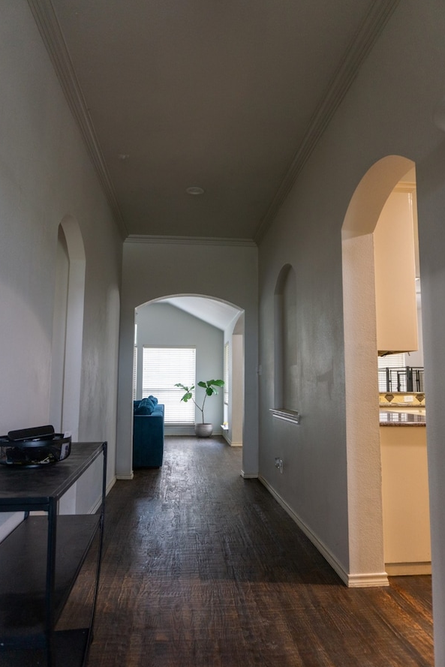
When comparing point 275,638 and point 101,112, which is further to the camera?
point 101,112

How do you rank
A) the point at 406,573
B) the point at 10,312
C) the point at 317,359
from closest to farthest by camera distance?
the point at 10,312
the point at 406,573
the point at 317,359

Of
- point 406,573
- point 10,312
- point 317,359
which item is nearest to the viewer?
point 10,312

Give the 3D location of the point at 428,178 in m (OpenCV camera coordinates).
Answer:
(0.81, -0.61, 1.87)

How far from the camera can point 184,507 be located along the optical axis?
168 inches

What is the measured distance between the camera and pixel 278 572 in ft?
9.27

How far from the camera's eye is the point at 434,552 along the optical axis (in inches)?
70.5

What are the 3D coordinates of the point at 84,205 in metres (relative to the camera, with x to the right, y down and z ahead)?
(-1.02, -0.95, 3.52)

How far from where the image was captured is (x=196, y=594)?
252cm

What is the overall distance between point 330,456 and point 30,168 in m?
2.33

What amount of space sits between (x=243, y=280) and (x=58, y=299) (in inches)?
110

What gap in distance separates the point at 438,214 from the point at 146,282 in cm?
435

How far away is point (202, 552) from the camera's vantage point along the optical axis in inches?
123

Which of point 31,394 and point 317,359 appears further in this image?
point 317,359

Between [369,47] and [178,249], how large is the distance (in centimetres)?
369

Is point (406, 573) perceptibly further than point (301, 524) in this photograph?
No

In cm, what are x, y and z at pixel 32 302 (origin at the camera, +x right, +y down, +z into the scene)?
(-90, -15, 227)

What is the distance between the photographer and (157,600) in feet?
8.02

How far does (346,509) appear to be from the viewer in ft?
8.87

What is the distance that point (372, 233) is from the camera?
289 cm

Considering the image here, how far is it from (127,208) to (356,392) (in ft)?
10.4

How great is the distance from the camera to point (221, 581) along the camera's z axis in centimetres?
269

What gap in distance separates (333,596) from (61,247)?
2.96 metres
